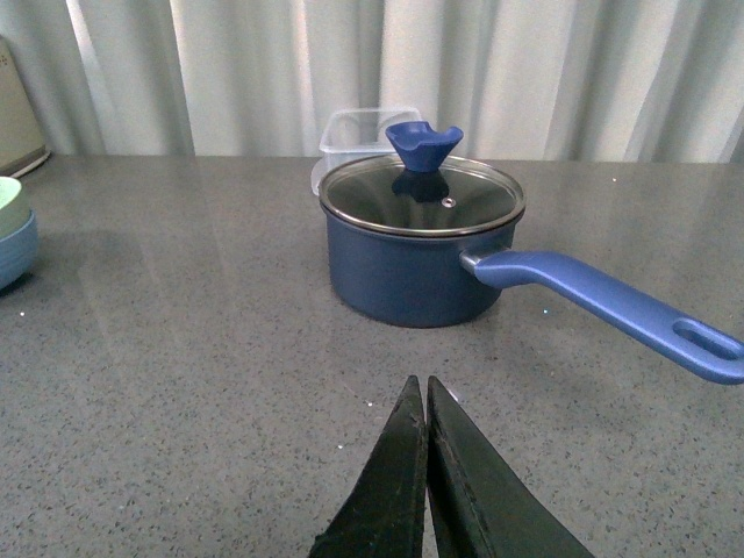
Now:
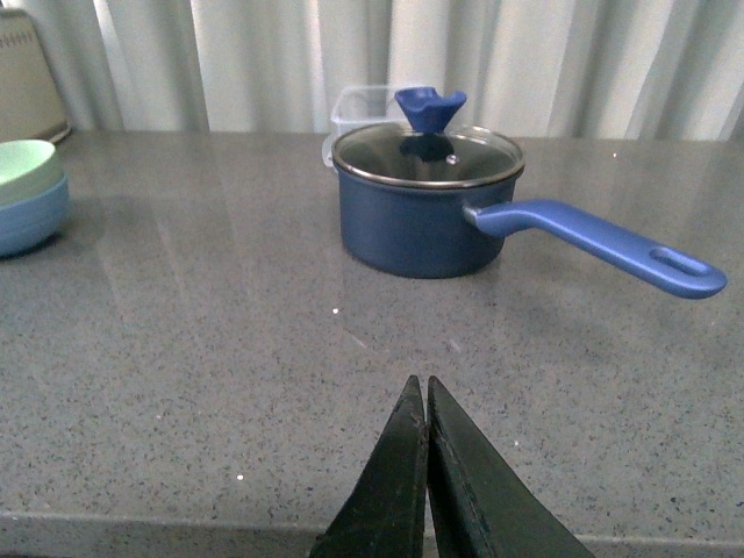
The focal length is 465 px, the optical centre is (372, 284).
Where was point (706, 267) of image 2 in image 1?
[738, 347]
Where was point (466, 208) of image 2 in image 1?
[464, 256]
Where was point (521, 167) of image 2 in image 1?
[521, 210]
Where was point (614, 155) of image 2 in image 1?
[613, 179]
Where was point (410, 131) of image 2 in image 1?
[403, 167]
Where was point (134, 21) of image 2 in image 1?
[114, 43]
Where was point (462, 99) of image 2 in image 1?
[457, 136]
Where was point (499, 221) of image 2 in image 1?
[500, 274]
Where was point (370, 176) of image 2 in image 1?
[359, 222]
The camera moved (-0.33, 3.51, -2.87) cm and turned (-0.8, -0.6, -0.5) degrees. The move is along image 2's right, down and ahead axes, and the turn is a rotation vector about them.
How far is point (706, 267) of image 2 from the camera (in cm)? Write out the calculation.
In image 1: (738, 347)
Lens distortion: small
Corrected for the turn = (738, 347) rotated by (0.8, 0.6, 0.5) degrees = (745, 344)
Parallax in y = 344 - 267 = 77 px
Pixels from centre = 344 - 284 = 60 px
Depth = (focal length × move down - pixels from centre × move ahead) / parallax = (465 × 3.51 - 60 × (-2.87)) / 77 = (1632.15 - (-172.2)) / 77 = 1804.35 / 77 = 23.4 cm
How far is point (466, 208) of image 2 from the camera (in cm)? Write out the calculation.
In image 1: (464, 256)
Lens distortion: small
Corrected for the turn = (464, 256) rotated by (0.8, 0.6, 0.5) degrees = (469, 250)
Parallax in y = 250 - 208 = 42 px
Pixels from centre = 250 - 284 = -34 px
Depth = (focal length × move down - pixels from centre × move ahead) / parallax = (465 × 3.51 - (-34) × (-2.87)) / 42 = (1632.15 - 97.58) / 42 = 1534.57 / 42 = 36.5 cm
